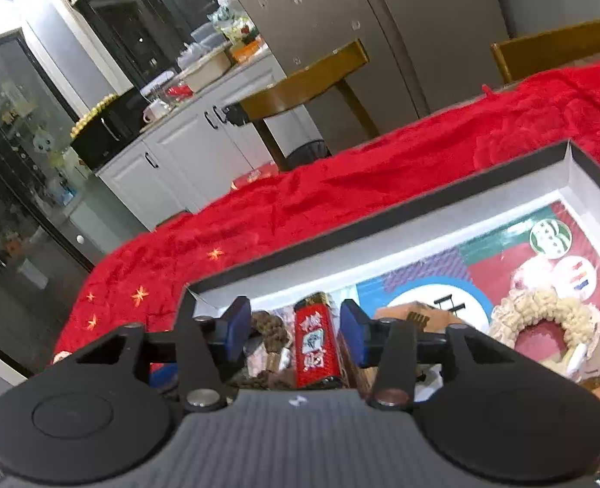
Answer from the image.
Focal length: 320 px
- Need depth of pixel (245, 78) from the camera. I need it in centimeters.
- Approx. 140.1 cm
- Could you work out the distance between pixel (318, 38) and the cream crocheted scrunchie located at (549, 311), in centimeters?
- Approx. 113.6 cm
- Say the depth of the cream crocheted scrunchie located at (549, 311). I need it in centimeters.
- Approx. 12.6 cm
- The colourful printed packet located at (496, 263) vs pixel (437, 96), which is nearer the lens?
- The colourful printed packet located at (496, 263)
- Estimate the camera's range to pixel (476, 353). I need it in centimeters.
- Approx. 7.5 cm
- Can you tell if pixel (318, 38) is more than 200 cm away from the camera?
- No
